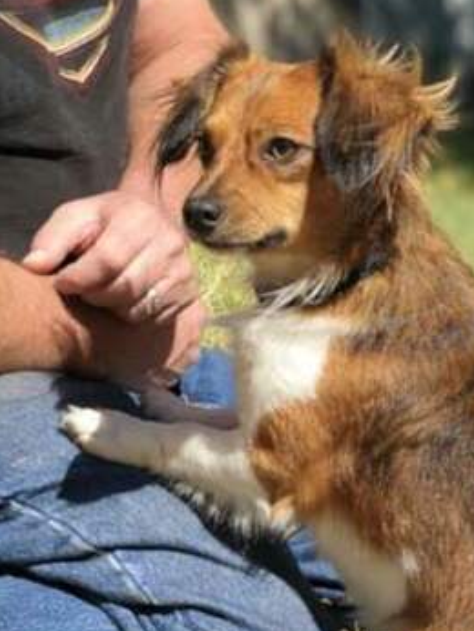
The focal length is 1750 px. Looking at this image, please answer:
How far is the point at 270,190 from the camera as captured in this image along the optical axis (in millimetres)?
3031

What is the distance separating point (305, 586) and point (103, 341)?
0.63 m

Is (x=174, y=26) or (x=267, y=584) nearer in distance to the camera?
(x=267, y=584)

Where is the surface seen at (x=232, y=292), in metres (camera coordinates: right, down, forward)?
(-0.01, -0.05, 3.56)

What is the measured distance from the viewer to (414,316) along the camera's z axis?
298 cm

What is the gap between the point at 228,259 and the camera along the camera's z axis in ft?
10.7

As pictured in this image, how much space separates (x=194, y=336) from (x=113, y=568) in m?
0.55

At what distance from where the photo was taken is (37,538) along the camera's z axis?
3008 millimetres

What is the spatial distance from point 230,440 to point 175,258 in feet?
1.09

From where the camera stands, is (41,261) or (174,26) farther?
(174,26)

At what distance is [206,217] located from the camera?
3.01 metres

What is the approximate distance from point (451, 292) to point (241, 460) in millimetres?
462

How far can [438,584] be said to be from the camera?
2825mm

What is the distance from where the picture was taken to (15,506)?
3.02 meters

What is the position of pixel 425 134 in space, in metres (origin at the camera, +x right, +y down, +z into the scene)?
(0.33, -0.31, 3.02)

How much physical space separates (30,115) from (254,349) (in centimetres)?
57

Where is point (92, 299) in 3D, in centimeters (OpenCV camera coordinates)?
(-25, -3, 307)

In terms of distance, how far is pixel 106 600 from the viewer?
3.00 meters

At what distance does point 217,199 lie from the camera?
3021 millimetres

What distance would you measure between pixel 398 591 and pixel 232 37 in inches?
51.4
